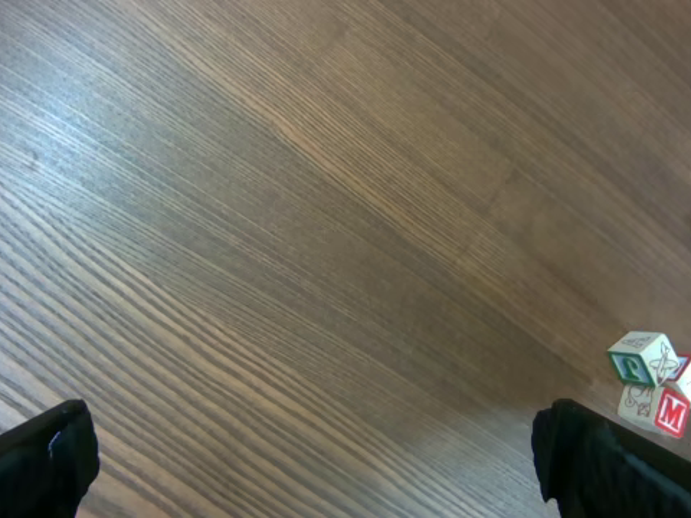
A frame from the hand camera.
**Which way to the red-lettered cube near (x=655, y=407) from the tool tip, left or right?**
Right

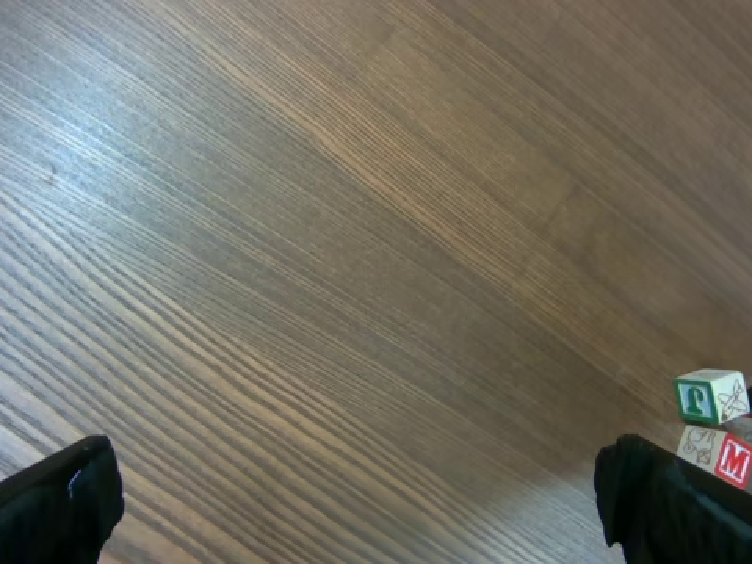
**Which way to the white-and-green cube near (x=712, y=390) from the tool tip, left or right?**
Right

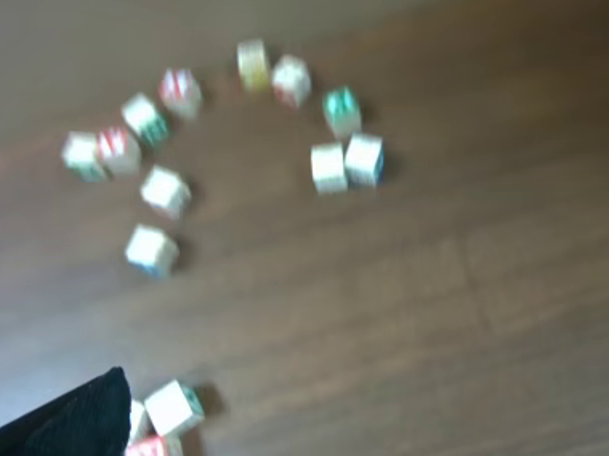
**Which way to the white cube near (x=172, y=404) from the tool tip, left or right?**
Left

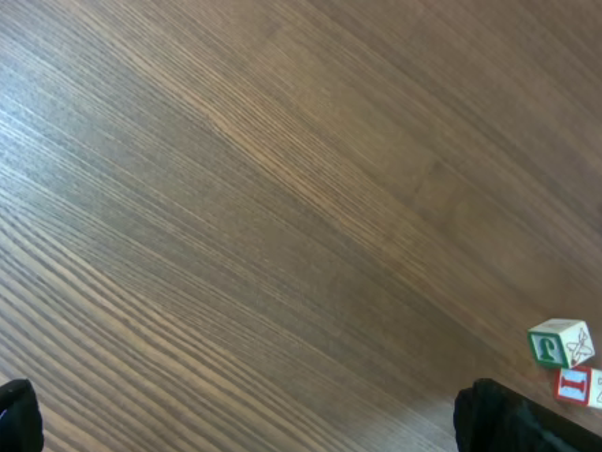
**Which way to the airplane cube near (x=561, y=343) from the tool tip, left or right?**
Right

